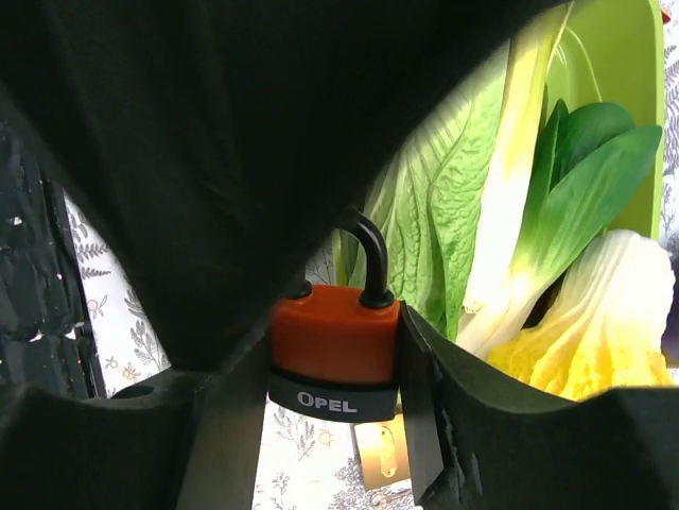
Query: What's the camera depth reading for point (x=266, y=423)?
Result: Around 375 millimeters.
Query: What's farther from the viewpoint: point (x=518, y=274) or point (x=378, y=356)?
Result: Point (x=518, y=274).
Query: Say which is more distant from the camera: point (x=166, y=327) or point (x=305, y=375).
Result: Point (x=305, y=375).
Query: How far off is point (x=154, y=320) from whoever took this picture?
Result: Around 74 millimeters.
